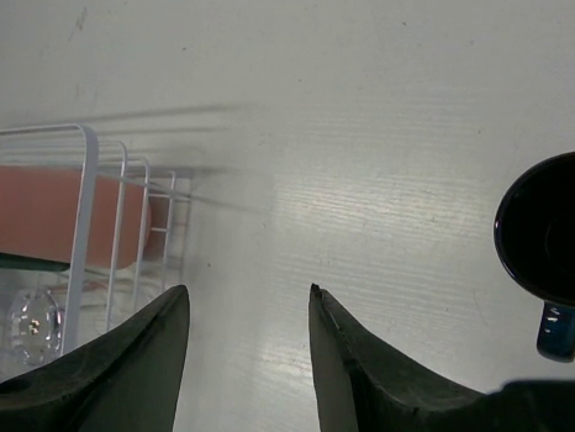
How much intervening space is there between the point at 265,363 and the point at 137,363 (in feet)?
0.94

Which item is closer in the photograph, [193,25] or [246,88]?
[246,88]

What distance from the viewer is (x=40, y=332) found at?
34.9 cm

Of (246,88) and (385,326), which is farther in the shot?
(246,88)

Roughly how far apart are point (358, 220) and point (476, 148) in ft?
0.28

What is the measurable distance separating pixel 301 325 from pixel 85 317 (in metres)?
0.26

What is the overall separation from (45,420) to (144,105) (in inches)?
17.75

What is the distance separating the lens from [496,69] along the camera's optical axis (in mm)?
295

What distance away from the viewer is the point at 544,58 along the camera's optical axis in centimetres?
28.1

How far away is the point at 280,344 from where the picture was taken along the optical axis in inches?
14.03

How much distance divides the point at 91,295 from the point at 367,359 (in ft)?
1.49

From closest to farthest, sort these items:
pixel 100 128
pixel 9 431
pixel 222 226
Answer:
pixel 9 431
pixel 222 226
pixel 100 128

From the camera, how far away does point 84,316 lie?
48.6 cm

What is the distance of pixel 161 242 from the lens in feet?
1.42

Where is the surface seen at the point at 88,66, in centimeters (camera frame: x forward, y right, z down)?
(53.1, -22.1, -16.6)

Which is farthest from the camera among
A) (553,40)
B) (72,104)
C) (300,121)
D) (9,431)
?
(72,104)

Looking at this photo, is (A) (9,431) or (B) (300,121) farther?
(B) (300,121)

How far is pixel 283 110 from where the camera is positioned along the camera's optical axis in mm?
377

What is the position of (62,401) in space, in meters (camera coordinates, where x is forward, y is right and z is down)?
(0.061, -0.030, 0.024)

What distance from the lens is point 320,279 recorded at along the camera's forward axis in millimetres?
344

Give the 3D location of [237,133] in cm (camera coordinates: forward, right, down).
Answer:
(40.1, -4.2, -6.7)

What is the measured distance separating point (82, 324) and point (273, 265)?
247 mm

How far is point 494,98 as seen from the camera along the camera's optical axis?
0.964ft
